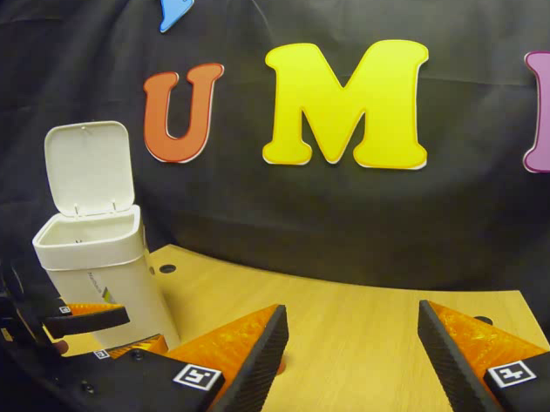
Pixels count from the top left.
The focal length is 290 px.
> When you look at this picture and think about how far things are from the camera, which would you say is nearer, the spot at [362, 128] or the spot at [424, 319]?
the spot at [424, 319]
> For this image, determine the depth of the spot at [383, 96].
18.5 inches
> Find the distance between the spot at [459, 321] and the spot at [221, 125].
26.4 inches
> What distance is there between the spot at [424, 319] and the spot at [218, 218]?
26.4 inches
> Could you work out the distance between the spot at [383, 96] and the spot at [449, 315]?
19.3 inches
